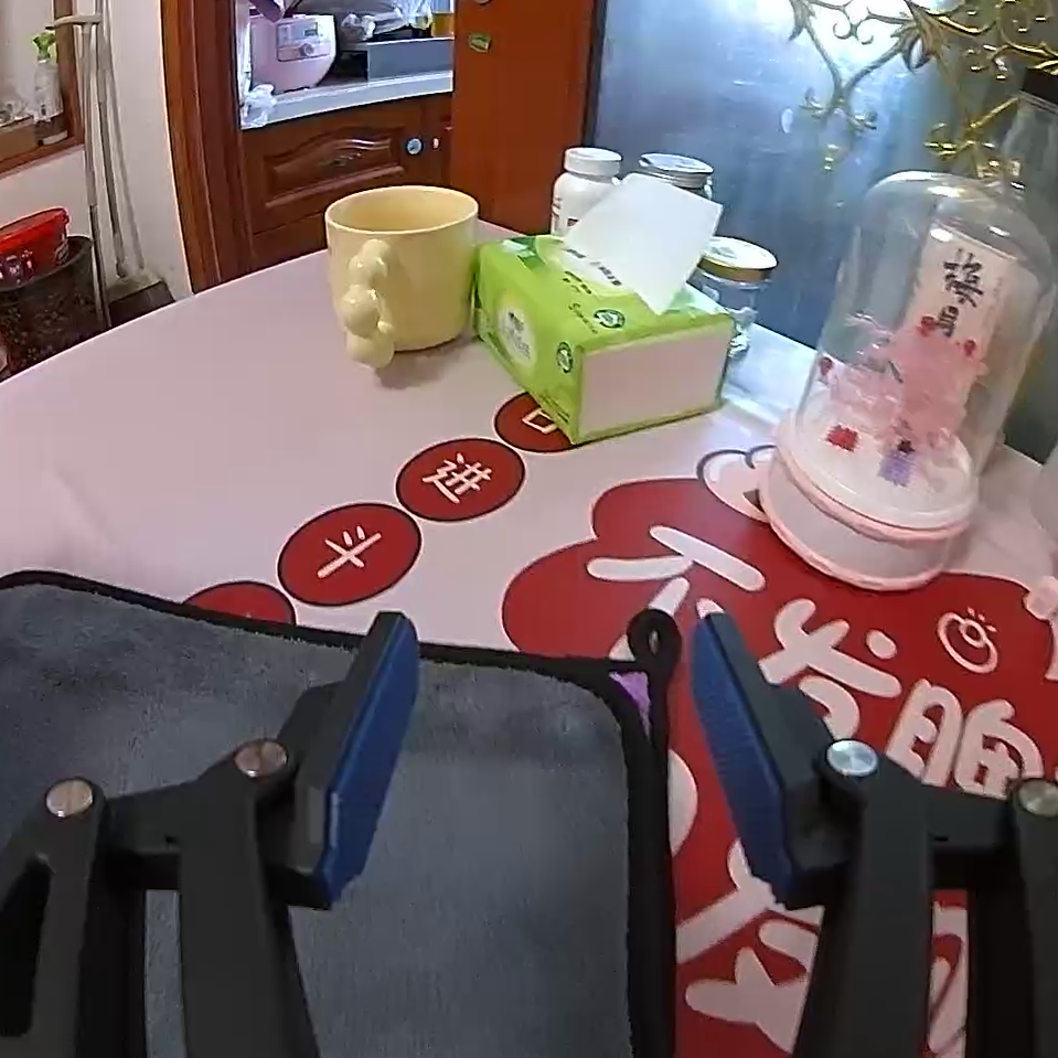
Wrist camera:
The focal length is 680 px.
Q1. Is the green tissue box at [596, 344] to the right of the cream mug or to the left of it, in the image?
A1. right

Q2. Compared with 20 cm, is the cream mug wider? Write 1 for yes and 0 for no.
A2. 0

